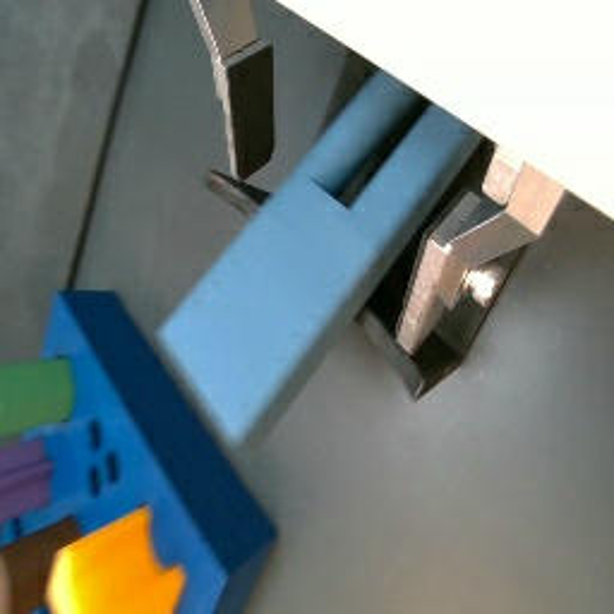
> Between pixel (531, 226) and pixel (272, 291), what's closest to the camera? Answer in JSON.
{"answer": "pixel (531, 226)"}
> What is the distance between the camera and pixel (596, 380)? Use centimeters. Answer in JSON.
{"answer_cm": 16}
> I need the actual distance from pixel (596, 380) to pixel (111, 176), not the on-screen one. Use centimeters. Answer in JSON.
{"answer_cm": 38}
> Pixel (440, 253): more than 15 centimetres from the lens or not? Answer in JSON.
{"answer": false}
> Give an estimate of the distance between pixel (521, 166) and pixel (272, 291). Use centimeters. Answer in JSON.
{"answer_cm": 8}
> Out of pixel (521, 166) and pixel (111, 176), which one is the farther away? Answer in JSON.
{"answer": "pixel (111, 176)"}
> Quick one: depth of pixel (516, 504)? Use centimeters. Answer in JSON.
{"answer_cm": 17}
